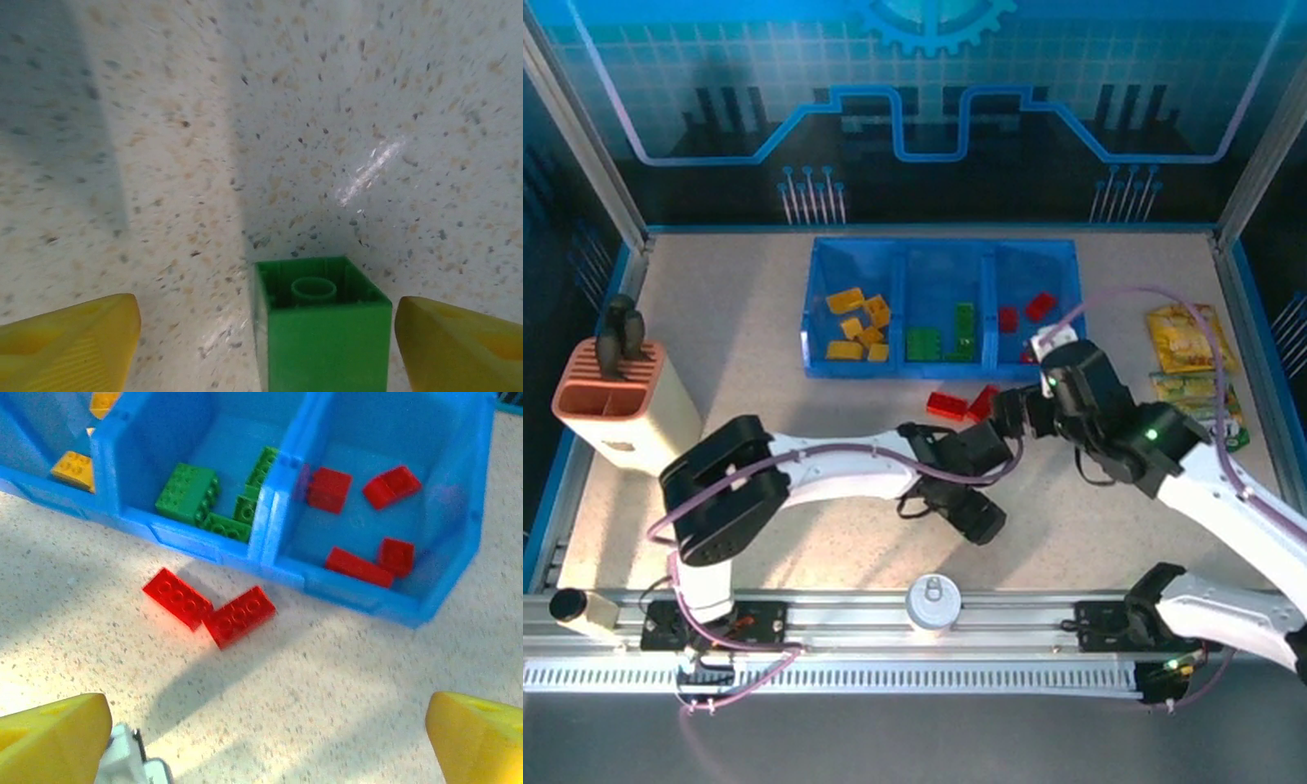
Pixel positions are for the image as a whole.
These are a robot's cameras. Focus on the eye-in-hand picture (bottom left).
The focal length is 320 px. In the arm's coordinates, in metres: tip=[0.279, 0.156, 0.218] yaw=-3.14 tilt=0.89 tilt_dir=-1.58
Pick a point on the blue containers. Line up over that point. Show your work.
Blue containers: pixel (281, 568)
Going straight down, the gripper lands at: (263, 729)
Error right in the picture: about 0.017 m
Error up in the picture: about 0.128 m
Picture right, in the arm's axes = (cos(yaw), sin(yaw)) = (cos(-3.14), sin(-3.14)) = (-1.000, -0.002)
Picture up, in the arm's axes = (-sin(yaw), cos(yaw)) = (0.002, -1.000)
Move = error right * picture right + error up * picture up = 0.017 * (-1.000, -0.002) + 0.128 * (0.002, -1.000) = (-0.017, -0.128) m
New position = tip + move = (0.279, 0.156) + (-0.017, -0.128) = (0.262, 0.028) m
Length of the move = sqrt((-0.017)^2 + (-0.128)^2) = 0.129 m
Lined up already (within 0.02 m)? 0.129 >= 0.02, so no
